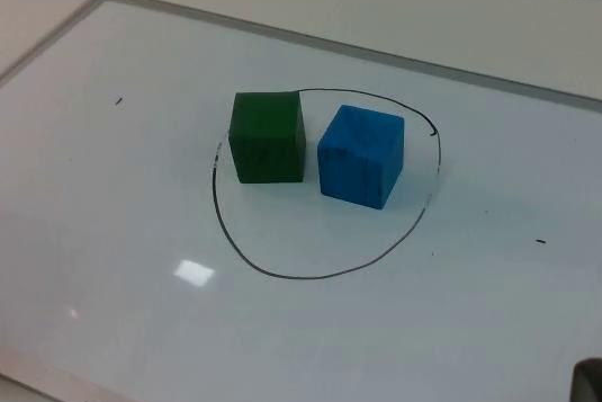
The green cube at column 266, row 134 less wide than 9 cm? Write 1 for yes and 0 for no. -> 1
Give me the depth of the green cube at column 266, row 134. In centimetres, please. -> 48.8 cm, roughly.
